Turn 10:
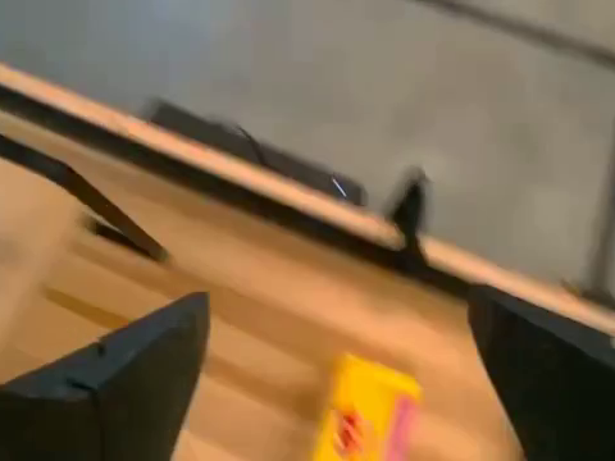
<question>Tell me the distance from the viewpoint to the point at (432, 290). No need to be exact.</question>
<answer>approx. 37 cm</answer>
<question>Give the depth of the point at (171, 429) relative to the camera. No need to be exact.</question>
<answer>approx. 8 cm</answer>
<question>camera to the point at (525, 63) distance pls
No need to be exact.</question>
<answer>approx. 142 cm</answer>
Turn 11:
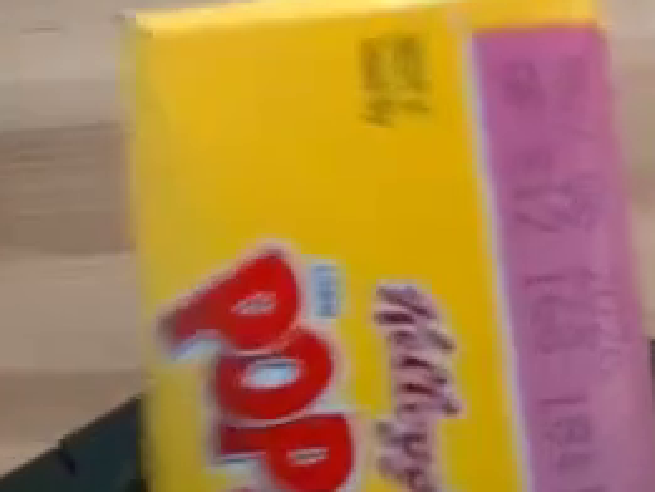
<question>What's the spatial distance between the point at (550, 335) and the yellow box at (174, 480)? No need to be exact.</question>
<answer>approx. 3 cm</answer>
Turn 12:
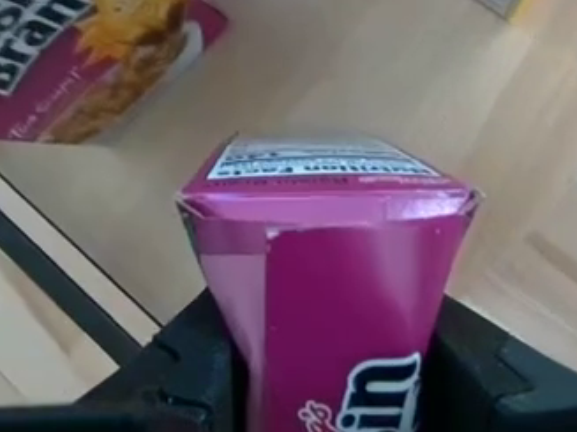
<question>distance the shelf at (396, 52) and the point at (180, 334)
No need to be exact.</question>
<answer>approx. 15 cm</answer>
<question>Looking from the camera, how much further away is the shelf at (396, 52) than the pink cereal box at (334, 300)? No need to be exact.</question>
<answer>approx. 13 cm</answer>
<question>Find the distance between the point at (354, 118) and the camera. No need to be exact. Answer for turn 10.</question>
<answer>approx. 133 cm</answer>
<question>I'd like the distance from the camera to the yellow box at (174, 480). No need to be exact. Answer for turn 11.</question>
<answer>approx. 7 cm</answer>
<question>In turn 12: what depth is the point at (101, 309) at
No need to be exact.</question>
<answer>approx. 20 cm</answer>
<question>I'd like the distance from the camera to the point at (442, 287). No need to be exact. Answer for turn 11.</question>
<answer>approx. 7 cm</answer>
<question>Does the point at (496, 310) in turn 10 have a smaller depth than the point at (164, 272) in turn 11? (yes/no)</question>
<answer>no</answer>
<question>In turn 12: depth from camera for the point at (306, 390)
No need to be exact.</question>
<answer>approx. 7 cm</answer>
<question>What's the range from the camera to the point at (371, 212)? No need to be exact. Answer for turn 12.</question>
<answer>approx. 7 cm</answer>
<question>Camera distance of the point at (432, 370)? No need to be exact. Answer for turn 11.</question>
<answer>approx. 7 cm</answer>
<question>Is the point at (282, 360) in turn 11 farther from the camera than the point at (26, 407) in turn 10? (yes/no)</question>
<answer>yes</answer>
